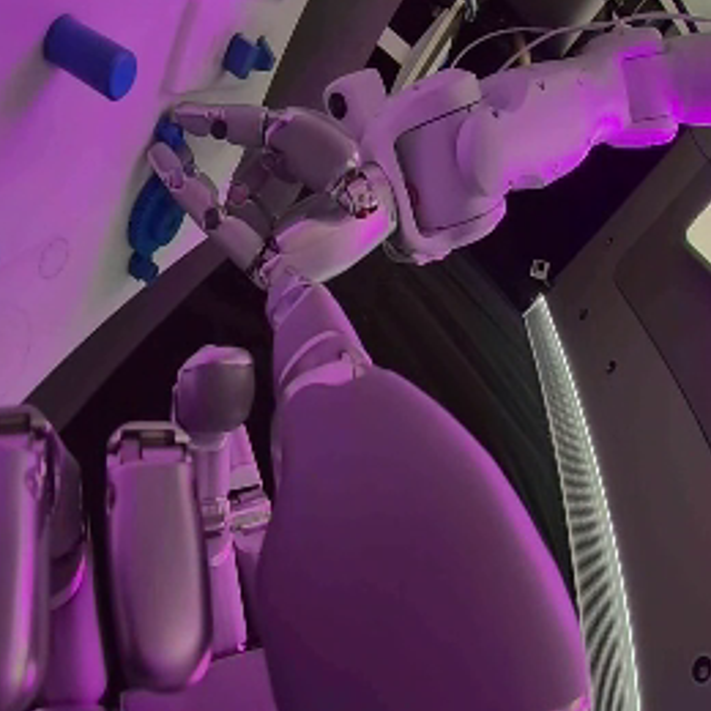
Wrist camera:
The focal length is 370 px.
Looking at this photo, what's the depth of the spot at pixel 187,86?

20.7 cm

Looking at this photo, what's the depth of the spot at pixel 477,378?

181.7 cm

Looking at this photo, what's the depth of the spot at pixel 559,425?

237.2 cm

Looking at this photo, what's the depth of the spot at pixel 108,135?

16.8 cm

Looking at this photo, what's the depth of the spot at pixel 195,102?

23.9 cm

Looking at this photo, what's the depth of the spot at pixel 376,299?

149.9 cm

